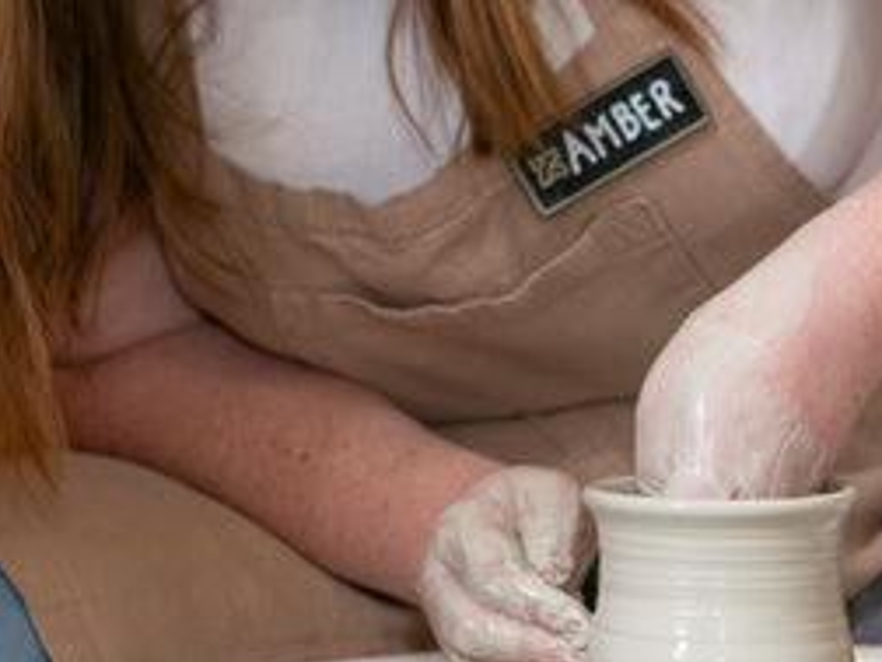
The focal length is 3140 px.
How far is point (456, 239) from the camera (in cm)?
120.8
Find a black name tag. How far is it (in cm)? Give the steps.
Location: (610, 134)
Edges: (526, 190), (691, 85)
Apparent span = sqrt((691 - 526)^2 + (190 - 85)^2) = 196 px
Physical span ≈ 7.4 cm
Depth = focal length * physical span / apparent span = 3140 * 7.4 / 196 = 118.6 cm
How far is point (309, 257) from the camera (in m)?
1.218
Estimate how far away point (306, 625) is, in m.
1.219
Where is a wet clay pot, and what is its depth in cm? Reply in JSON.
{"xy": [719, 656], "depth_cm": 101.5}
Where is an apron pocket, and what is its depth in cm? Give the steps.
Location: (516, 327)
Edges: (288, 352), (712, 288)
Apparent span = sqrt((712 - 288)^2 + (352 - 288)^2) = 429 px
Physical span ≈ 16.8 cm
Depth = focal length * physical span / apparent span = 3140 * 16.8 / 429 = 123.0 cm
